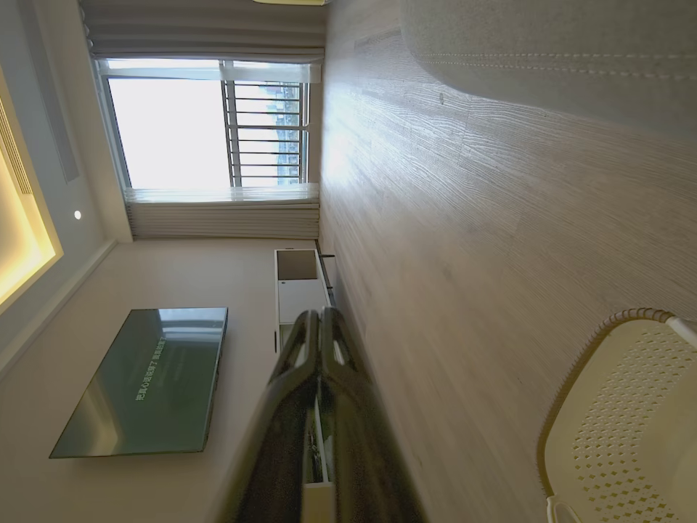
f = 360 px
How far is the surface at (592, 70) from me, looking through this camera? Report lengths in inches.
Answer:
~7.6 in
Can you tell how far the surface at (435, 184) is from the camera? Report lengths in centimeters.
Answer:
~109.9 cm
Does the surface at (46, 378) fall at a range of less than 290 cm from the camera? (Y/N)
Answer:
Y
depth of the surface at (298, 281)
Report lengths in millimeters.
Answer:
~2318 mm
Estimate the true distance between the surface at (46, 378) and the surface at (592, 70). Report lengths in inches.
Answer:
~108.8 in
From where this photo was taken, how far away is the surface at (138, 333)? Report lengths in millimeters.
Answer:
~2224 mm
